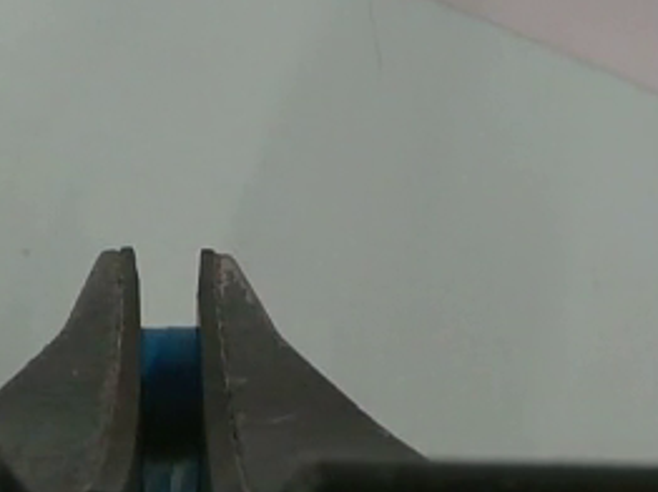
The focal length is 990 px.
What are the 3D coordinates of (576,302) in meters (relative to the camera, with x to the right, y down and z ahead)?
(0.099, 0.022, 0.421)

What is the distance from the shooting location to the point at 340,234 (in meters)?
0.399

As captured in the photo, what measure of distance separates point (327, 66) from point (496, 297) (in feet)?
0.434

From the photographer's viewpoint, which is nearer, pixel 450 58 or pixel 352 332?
pixel 352 332

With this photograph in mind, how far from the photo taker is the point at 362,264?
0.394 meters

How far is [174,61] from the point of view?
1.399ft

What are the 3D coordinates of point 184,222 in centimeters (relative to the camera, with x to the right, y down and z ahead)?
(-5.6, -0.9, 37.6)

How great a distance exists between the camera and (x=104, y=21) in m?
0.426

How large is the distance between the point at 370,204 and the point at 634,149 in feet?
0.505

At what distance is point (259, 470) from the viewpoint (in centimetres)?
7.3

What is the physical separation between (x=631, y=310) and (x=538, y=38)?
0.159m

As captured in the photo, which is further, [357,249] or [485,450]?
[357,249]

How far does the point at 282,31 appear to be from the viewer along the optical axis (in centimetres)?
46.1

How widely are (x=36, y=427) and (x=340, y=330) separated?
0.955ft

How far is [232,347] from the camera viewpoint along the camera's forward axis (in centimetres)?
10.4

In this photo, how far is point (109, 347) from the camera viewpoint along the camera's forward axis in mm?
103

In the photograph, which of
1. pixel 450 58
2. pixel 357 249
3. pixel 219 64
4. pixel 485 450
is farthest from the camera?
pixel 450 58

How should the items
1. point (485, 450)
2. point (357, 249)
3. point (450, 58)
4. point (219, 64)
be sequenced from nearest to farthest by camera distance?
point (485, 450) → point (357, 249) → point (219, 64) → point (450, 58)

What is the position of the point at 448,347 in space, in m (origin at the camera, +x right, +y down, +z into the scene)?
(0.043, 0.038, 0.384)

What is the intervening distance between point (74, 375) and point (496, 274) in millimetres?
332

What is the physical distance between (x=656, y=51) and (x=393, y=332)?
0.227 meters

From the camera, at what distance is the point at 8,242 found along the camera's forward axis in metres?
0.344

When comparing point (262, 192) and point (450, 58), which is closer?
point (262, 192)
